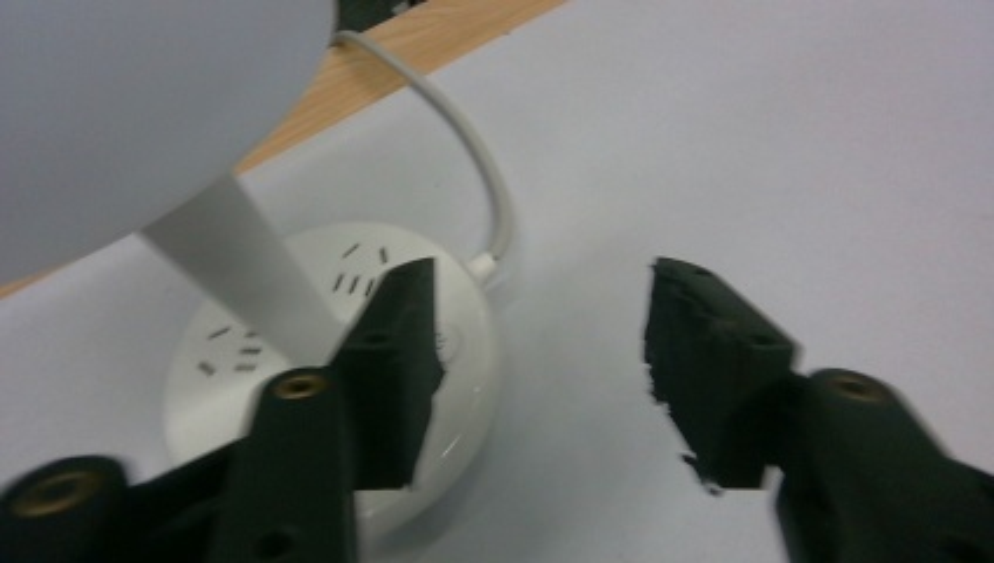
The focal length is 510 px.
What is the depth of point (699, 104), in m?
0.265
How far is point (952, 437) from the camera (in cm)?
17.3
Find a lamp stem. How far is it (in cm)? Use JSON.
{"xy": [216, 238], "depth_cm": 11.0}
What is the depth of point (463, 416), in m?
0.163
